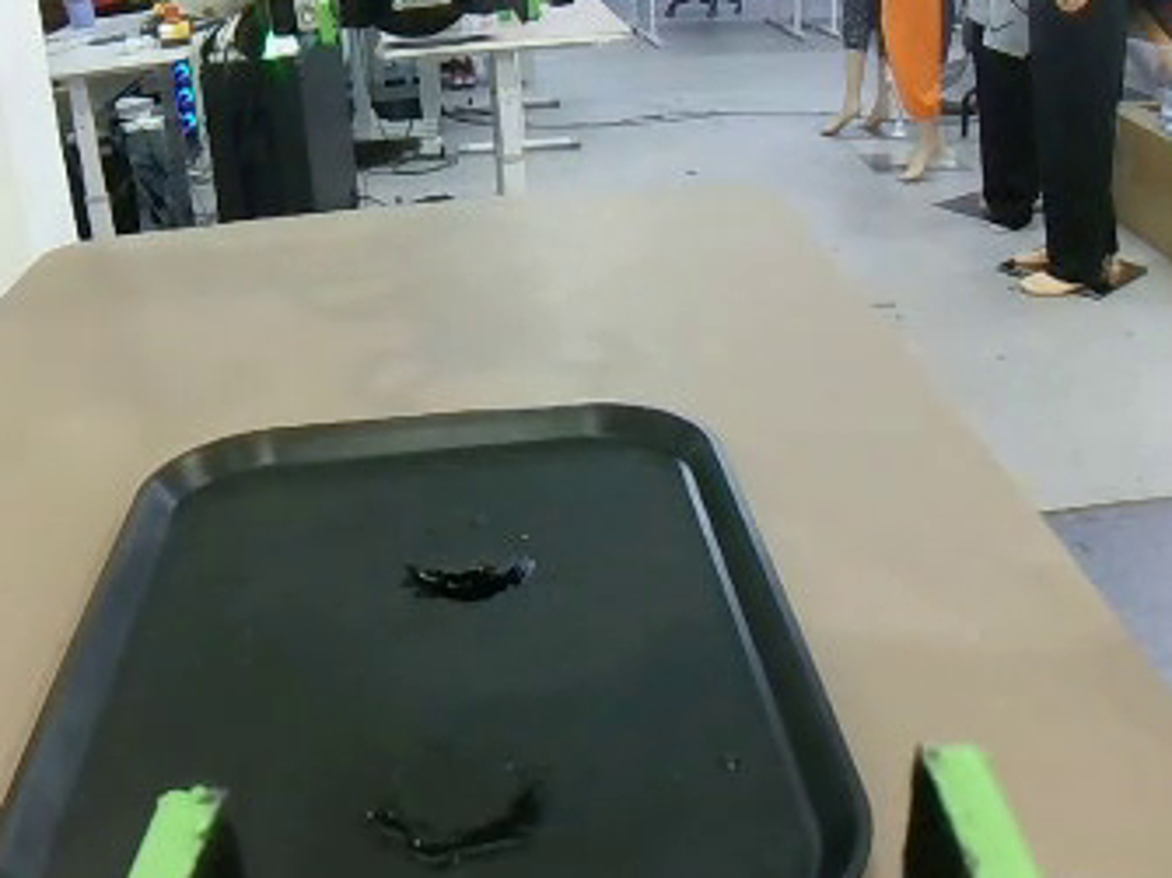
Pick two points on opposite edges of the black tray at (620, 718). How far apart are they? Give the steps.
Actual span ≈ 26.6 cm
Opposite edges: (35, 737), (817, 681)
Span in pixels = √((817 − 35)² + (737 − 681)²) = 784 px
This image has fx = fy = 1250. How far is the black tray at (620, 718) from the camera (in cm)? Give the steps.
Distance = focal length × actual span / span in pixels = 1250 × 26.6 / 784 = 42.4 cm
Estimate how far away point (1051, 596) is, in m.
0.447
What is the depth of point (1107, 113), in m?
2.906
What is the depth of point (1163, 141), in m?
3.182
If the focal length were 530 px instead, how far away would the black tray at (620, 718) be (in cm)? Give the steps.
Distance = focal length × actual span / span in pixels = 530 × 26.6 / 784 = 18.0 cm
